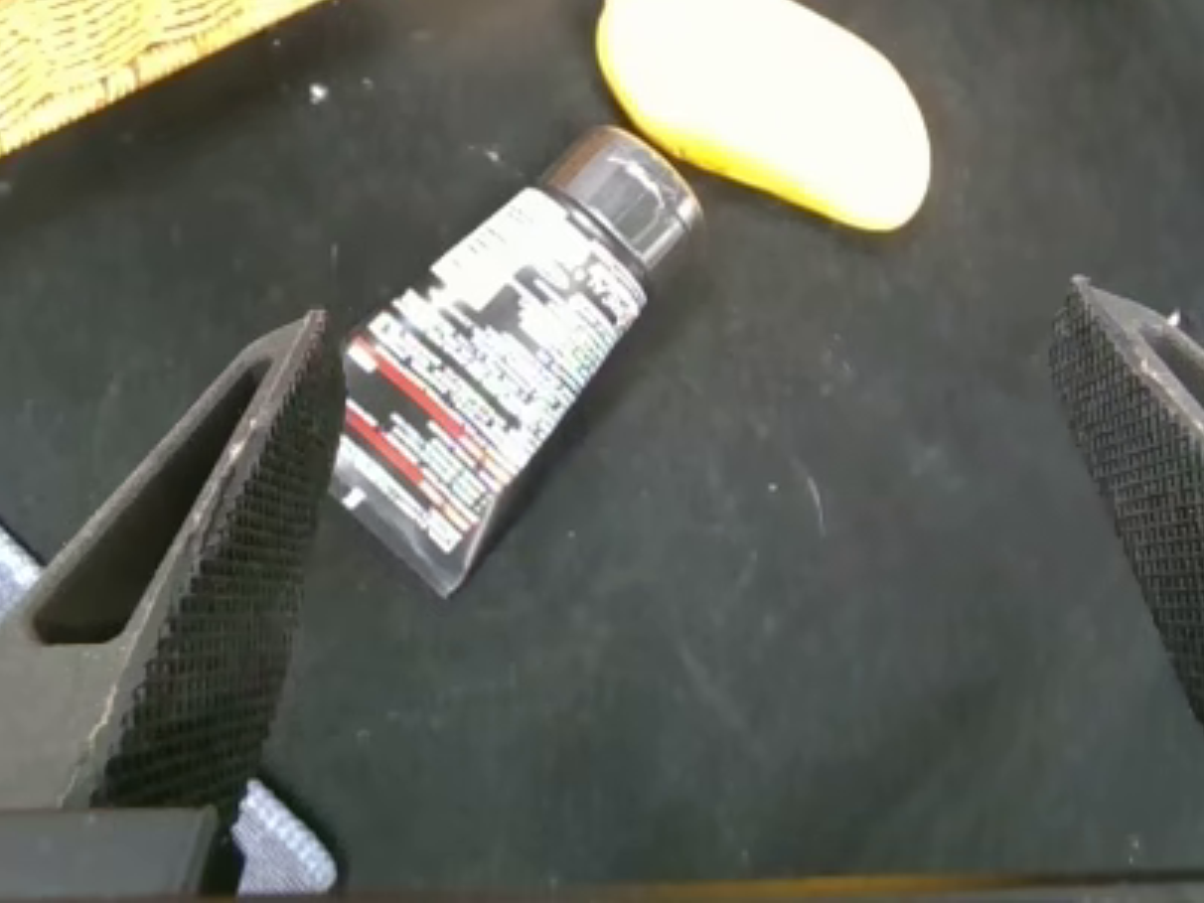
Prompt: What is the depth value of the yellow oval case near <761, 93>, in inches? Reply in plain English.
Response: The yellow oval case near <761, 93> lies at roughly 11.8in from the camera.

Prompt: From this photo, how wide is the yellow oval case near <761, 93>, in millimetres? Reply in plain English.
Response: Width-wise, the yellow oval case near <761, 93> comes in at 61mm.

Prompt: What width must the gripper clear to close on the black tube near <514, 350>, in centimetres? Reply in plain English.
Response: The span of the black tube near <514, 350> from edge to edge is 5.4cm.

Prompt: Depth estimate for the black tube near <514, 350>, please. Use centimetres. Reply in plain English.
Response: Measured from the camera, the black tube near <514, 350> is 26.2cm away.

